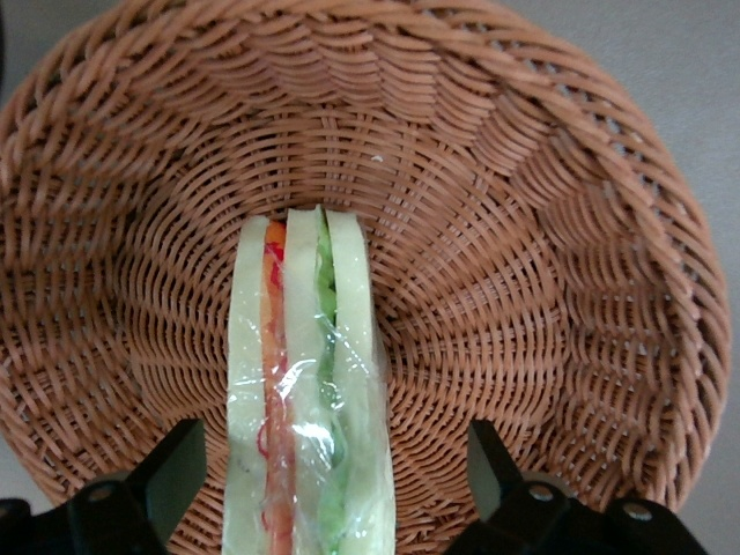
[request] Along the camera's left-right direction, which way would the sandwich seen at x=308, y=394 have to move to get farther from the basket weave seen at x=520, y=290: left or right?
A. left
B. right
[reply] A. left
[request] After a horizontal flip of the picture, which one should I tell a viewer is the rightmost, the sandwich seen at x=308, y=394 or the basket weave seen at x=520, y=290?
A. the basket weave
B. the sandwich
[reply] B. the sandwich
